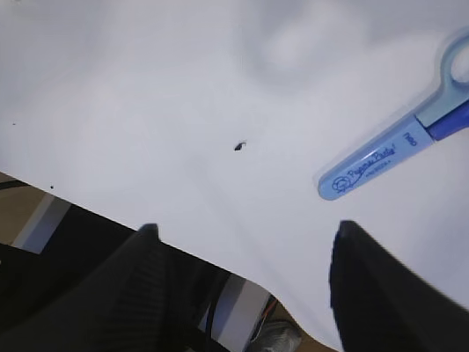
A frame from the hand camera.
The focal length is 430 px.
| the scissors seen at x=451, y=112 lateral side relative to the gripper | Right |
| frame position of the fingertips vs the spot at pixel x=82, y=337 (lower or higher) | Higher |
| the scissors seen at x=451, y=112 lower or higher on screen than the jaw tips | Higher |
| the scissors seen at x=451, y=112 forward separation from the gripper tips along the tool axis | 4.0 in |
